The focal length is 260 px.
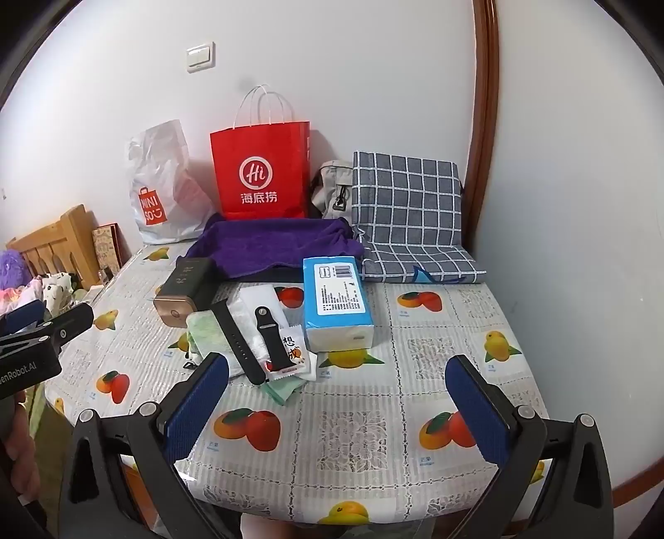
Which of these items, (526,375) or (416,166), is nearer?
(526,375)

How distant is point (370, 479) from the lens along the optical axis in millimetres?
212

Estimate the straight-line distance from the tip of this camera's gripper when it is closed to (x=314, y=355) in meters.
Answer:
0.20

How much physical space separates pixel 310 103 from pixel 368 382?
66.4 centimetres

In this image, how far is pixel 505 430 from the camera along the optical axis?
0.05 m

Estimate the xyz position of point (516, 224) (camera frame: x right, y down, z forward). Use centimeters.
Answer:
(44.8, -14.5, 51.4)

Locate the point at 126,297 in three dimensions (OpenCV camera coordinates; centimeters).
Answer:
(-46.4, 3.4, 42.1)

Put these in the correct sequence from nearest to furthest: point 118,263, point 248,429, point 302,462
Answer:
point 302,462
point 248,429
point 118,263

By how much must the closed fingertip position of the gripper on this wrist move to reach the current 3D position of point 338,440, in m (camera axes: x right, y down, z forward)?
(-0.001, 0.143, 0.122)

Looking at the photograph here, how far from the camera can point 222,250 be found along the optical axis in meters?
0.56

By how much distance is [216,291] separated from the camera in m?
0.44

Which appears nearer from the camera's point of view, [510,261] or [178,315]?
[178,315]

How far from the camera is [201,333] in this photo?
289 mm

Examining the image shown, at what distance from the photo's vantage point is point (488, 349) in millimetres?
347

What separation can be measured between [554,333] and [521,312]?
12.9 centimetres

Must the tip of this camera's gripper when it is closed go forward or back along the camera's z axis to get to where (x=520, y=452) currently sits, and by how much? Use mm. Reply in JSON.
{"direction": "back", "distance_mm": 85}

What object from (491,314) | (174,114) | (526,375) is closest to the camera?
(526,375)

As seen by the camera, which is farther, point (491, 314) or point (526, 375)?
point (491, 314)

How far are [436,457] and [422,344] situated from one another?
0.18 meters

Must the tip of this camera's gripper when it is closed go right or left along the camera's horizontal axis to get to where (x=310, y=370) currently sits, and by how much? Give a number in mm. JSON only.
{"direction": "left", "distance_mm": 35}

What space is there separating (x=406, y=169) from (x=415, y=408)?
0.50 metres

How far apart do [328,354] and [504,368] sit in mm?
274

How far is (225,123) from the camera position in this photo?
56.7cm

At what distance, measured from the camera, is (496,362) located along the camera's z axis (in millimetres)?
326

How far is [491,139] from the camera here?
0.55m

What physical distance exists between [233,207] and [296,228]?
18.4 centimetres

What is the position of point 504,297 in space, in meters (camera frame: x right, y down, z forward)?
(0.444, 0.039, 0.575)
